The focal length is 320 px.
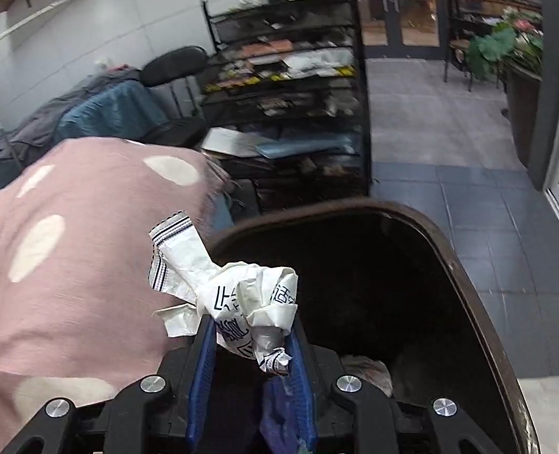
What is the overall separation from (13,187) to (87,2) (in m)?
1.283

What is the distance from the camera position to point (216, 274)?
127 millimetres

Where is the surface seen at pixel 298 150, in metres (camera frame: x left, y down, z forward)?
(-0.043, -0.169, 0.695)

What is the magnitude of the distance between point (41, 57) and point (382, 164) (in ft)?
6.514

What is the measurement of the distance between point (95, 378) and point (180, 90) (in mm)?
1313

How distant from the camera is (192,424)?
6.5 cm

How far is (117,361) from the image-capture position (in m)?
0.166

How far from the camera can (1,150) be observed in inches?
30.82

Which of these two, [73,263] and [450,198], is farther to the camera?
[450,198]

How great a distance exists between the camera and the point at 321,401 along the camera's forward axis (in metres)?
0.073

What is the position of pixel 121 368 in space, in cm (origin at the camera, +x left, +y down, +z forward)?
(9.5, 8.6, 16.4)

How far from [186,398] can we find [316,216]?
0.732 feet

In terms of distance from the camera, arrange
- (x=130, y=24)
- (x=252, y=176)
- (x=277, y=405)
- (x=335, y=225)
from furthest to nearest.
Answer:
(x=130, y=24) → (x=252, y=176) → (x=277, y=405) → (x=335, y=225)

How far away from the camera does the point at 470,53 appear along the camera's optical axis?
145.2cm

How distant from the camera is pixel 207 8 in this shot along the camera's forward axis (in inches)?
24.18

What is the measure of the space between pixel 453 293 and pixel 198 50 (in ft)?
3.944

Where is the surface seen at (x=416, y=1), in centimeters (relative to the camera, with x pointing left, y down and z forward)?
(-176.5, -281.1, 298.3)

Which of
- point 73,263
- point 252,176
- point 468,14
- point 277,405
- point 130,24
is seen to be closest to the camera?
point 73,263

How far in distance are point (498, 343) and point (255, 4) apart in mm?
770

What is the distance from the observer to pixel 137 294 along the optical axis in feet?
0.692

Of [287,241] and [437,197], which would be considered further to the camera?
[437,197]

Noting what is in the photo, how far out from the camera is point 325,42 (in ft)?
2.085

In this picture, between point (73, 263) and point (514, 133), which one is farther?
point (514, 133)
